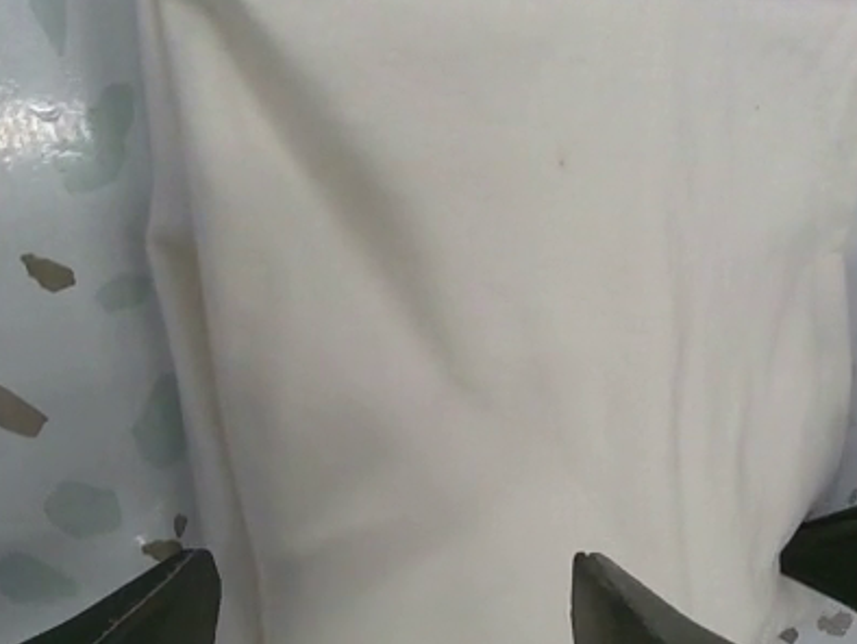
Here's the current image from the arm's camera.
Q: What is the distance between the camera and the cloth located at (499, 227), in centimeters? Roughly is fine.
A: 18 centimeters
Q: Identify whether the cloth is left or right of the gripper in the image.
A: right
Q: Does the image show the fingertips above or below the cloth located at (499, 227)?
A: below
